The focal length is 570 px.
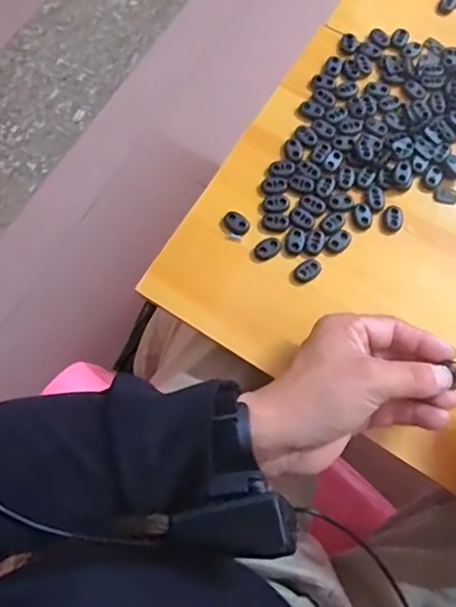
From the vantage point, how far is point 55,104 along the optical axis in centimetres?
102.8

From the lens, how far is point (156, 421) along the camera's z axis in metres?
0.355

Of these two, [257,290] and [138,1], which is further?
[138,1]

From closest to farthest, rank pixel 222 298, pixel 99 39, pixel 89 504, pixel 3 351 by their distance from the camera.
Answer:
pixel 89 504, pixel 222 298, pixel 3 351, pixel 99 39

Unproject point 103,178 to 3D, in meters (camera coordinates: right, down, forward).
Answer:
(-0.222, -0.223, 0.990)

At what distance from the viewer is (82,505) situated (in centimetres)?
35.3

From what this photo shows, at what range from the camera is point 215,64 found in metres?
1.082

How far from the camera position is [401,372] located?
35.3 centimetres

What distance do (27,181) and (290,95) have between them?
2.153 feet

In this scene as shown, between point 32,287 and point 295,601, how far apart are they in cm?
66.7

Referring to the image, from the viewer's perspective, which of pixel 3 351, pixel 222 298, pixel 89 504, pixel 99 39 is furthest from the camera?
pixel 99 39

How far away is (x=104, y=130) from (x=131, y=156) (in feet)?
0.246

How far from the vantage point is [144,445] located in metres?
0.354

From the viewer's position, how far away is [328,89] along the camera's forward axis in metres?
0.474

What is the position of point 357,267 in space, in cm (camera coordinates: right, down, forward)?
(10.1, -2.9, 44.4)

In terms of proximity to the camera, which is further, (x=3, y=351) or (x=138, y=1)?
(x=138, y=1)

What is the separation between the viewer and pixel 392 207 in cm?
44.8

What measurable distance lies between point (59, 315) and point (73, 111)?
380 mm

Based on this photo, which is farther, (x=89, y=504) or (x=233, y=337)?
(x=233, y=337)

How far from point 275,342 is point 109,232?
0.627m

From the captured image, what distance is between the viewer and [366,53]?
48.2cm

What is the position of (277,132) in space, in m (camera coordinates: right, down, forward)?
(0.042, -0.145, 0.464)

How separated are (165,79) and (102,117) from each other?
14.0 cm
